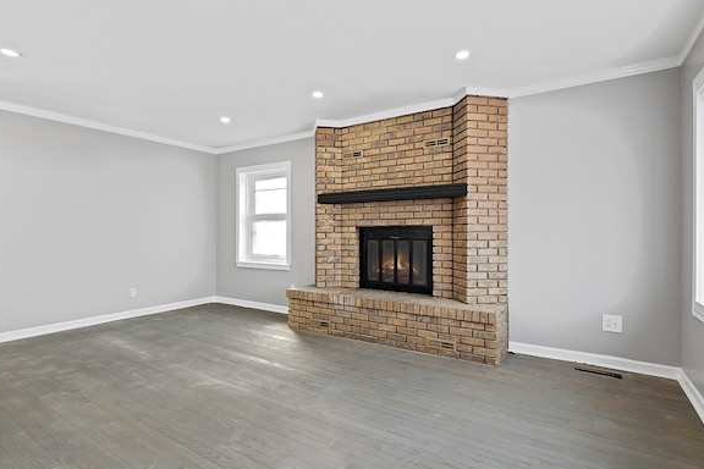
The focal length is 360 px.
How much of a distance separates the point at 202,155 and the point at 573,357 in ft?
18.1

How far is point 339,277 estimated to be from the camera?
4.48 m

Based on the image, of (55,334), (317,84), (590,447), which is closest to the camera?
(590,447)

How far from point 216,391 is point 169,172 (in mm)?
3733

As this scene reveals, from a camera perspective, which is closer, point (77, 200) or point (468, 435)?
point (468, 435)

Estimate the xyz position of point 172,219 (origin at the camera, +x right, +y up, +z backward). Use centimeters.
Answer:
(-263, 23, -532)

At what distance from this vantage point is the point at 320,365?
3.12 meters

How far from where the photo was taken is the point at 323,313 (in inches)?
161

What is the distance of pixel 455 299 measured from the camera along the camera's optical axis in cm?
371

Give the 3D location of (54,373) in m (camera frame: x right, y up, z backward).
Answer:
(-2.42, -1.13, -2.96)

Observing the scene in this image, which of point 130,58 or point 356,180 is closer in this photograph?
point 130,58

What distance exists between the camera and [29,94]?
355 cm

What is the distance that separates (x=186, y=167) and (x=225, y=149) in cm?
66

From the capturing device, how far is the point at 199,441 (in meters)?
2.01

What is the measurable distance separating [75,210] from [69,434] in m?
3.14

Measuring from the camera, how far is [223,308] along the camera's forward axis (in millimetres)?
5383

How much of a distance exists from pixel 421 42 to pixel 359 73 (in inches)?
26.9

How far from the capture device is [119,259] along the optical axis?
4725 millimetres

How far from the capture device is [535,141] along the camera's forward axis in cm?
335

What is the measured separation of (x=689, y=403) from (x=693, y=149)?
1.71 m

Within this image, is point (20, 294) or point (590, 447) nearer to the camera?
point (590, 447)

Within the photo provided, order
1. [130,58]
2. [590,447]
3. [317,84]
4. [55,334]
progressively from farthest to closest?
[55,334], [317,84], [130,58], [590,447]

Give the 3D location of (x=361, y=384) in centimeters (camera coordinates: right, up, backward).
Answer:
(7, -114, -275)
